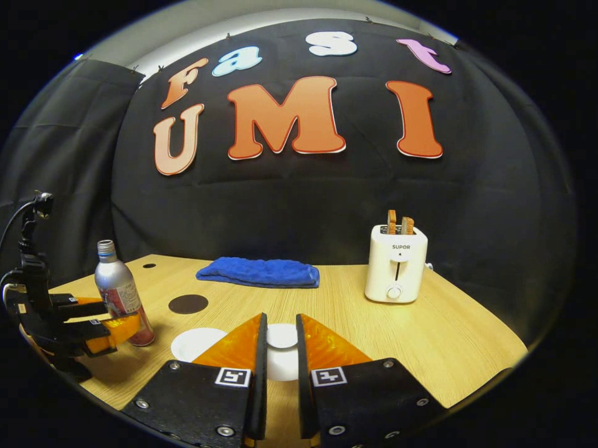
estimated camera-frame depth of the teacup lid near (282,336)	4.5 in.
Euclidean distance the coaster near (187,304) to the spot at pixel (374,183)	24.0 in.
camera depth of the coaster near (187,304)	14.7 in.
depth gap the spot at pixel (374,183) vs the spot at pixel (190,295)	4.5 in.
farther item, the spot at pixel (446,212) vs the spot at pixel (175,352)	The spot at pixel (446,212).
